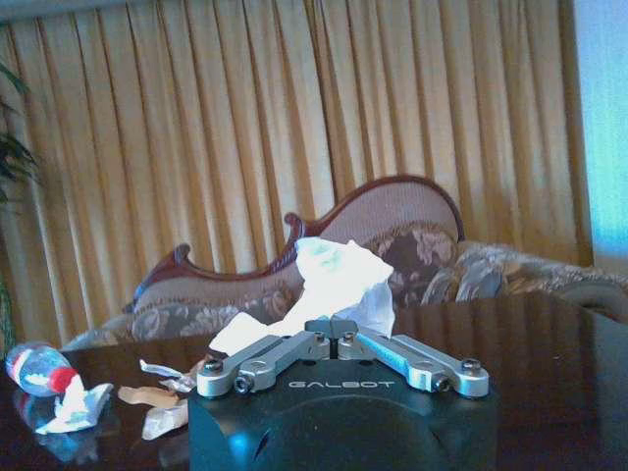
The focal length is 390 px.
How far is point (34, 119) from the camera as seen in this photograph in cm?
235.7

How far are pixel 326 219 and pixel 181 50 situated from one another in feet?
4.659

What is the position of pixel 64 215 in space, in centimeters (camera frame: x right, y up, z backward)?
(-156.3, 14.6, -241.9)

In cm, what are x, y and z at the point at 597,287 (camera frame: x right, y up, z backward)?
(74.6, -12.9, -98.8)

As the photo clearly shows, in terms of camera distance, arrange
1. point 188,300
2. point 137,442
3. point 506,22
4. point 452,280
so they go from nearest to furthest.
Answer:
point 137,442 < point 452,280 < point 188,300 < point 506,22

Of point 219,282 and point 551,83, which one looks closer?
point 219,282

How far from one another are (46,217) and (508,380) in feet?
9.073

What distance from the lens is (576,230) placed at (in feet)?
7.785

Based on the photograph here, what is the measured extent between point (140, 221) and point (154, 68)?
0.944 meters

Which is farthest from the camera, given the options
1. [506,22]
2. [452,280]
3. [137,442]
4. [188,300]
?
[506,22]

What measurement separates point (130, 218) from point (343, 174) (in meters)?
1.377

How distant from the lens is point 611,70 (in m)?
1.707

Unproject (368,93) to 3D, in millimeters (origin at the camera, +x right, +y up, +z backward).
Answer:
(360, 891, -2355)

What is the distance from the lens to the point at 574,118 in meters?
2.305

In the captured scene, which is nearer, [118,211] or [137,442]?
[137,442]

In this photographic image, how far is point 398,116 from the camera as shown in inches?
93.23

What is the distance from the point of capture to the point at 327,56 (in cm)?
232.5

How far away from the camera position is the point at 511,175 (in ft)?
7.767

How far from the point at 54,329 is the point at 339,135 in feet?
7.277

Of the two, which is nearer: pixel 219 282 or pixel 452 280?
pixel 452 280

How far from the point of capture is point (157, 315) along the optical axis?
163.4cm

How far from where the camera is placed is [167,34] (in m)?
2.303

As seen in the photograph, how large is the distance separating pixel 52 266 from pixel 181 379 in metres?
2.496
